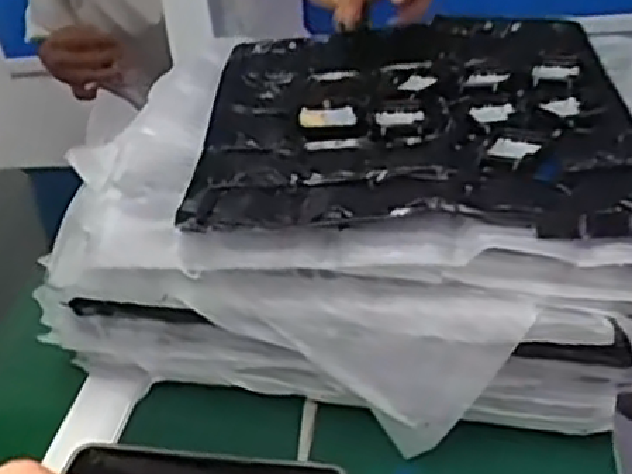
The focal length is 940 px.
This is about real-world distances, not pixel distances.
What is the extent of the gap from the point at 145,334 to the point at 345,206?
15.6 centimetres

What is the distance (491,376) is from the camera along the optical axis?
48.7 centimetres

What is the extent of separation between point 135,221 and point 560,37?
0.976 feet

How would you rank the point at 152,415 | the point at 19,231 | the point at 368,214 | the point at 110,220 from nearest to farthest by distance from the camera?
the point at 368,214 < the point at 110,220 < the point at 152,415 < the point at 19,231

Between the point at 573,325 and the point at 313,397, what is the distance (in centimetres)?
16.2

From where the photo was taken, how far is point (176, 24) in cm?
72.3

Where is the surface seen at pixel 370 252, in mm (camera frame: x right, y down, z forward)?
(27, 8, 469)

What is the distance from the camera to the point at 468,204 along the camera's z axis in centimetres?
46.2

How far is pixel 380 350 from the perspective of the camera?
0.493 m

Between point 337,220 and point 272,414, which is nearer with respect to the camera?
point 337,220

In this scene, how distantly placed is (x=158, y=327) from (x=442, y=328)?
16.9cm

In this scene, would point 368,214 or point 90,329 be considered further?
point 90,329

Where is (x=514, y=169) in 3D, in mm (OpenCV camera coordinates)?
(104, -35, 488)

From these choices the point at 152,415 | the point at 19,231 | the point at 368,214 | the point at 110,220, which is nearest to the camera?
the point at 368,214

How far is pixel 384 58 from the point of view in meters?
0.612

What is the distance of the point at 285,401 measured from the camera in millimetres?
556

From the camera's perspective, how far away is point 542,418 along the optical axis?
19.77 inches

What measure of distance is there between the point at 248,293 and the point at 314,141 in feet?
0.334

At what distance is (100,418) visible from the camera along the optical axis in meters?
0.594

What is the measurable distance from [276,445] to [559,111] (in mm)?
258

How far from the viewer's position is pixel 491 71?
58.5cm

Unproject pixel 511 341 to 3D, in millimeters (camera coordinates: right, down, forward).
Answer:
(100, 53, 477)

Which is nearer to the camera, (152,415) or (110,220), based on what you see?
(110,220)
